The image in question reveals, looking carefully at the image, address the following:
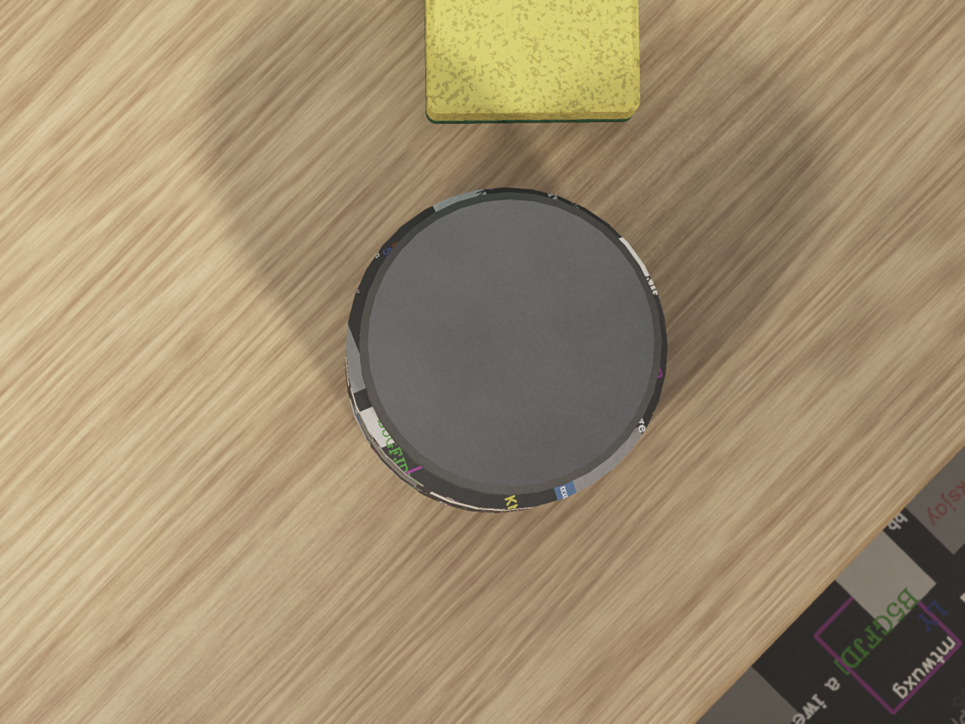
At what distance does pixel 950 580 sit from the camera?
174.5cm

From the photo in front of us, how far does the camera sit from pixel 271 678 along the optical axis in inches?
36.24

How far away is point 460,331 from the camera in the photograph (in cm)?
83.3

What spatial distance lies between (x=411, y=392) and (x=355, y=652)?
11.6cm

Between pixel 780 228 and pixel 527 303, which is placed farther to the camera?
pixel 780 228

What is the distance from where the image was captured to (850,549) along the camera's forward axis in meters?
0.93

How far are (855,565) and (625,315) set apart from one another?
929mm

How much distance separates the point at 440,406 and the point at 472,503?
3.2 cm

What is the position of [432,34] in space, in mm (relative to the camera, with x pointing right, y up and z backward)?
(-13, 87, -909)

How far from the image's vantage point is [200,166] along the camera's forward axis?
0.93 meters

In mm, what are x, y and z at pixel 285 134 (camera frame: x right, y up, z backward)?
(-53, 62, -930)

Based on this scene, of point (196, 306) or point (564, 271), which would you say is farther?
point (196, 306)

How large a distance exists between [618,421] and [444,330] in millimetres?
48

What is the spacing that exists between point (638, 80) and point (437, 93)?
0.05m

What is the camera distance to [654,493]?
0.93 m

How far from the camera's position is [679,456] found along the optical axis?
92.9 cm

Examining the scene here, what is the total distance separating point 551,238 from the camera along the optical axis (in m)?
0.83

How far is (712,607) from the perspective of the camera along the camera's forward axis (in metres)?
0.93

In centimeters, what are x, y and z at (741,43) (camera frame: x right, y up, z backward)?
(7.1, 8.7, -93.7)

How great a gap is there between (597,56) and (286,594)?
167 millimetres

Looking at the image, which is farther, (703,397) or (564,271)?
(703,397)
